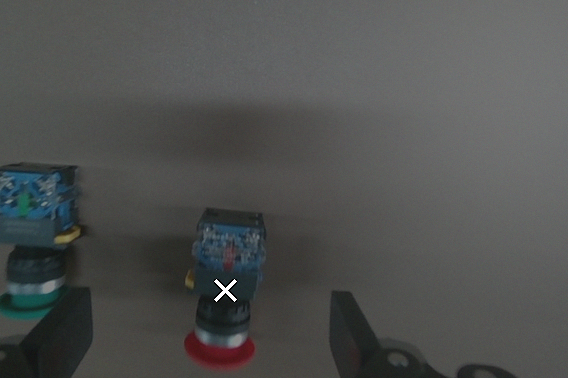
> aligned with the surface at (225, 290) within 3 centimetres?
Yep
